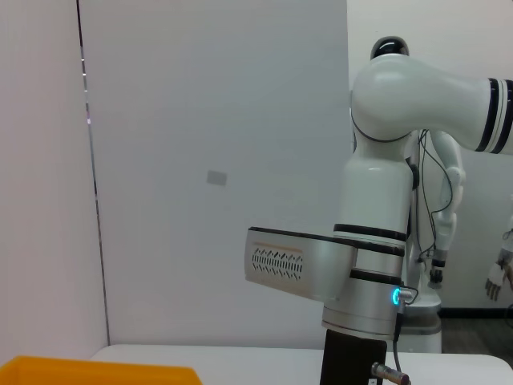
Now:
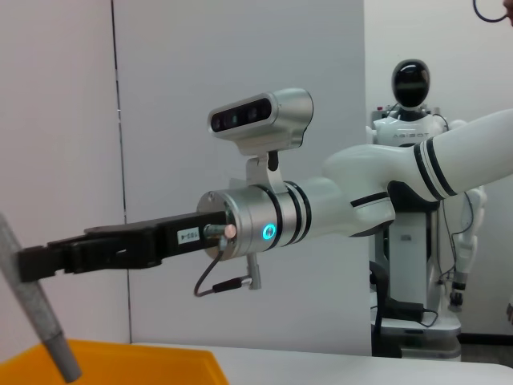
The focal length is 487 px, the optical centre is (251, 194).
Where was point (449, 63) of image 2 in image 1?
[427, 39]
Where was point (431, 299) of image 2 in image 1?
[411, 276]
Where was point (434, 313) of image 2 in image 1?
[414, 290]
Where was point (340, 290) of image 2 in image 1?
hidden
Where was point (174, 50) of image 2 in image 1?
[144, 34]
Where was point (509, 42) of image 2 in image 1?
[486, 16]
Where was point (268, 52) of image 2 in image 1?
[245, 35]
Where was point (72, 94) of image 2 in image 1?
[33, 85]
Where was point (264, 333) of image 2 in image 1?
[249, 330]
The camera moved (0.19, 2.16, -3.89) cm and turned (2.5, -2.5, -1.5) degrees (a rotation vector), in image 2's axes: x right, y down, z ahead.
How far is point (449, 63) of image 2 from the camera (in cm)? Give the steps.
Match in image 1: (427, 39)
Lens distortion: small
With the camera's turn undone = (427, 39) rotated by (-2.5, 2.5, 1.5) degrees = (453, 65)
Shift in x = 453 - 449 = 4 px, too small to triangulate
Depth by eye ~ 239.8 cm
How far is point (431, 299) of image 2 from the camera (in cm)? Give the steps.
Match in image 1: (411, 276)
Lens distortion: small
With the camera's turn undone = (411, 276) rotated by (-2.5, 2.5, 1.5) degrees = (434, 304)
Shift in y = 304 - 299 = 5 px, too small to triangulate
Depth by eye ~ 235.8 cm
